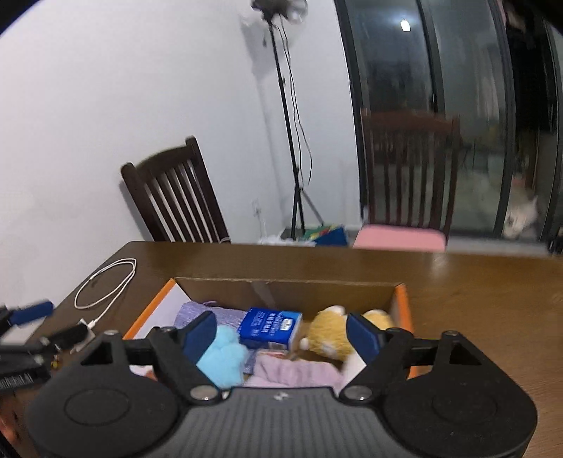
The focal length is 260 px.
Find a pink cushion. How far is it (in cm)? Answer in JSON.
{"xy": [401, 238], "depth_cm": 94.4}
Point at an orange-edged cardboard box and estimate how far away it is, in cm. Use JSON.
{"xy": [401, 299], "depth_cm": 27.1}
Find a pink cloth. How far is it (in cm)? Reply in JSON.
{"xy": [299, 373], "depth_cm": 24.1}
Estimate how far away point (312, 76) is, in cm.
136.2
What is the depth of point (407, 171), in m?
1.014
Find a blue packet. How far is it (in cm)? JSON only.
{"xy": [269, 328], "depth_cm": 32.1}
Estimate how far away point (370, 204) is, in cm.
103.9
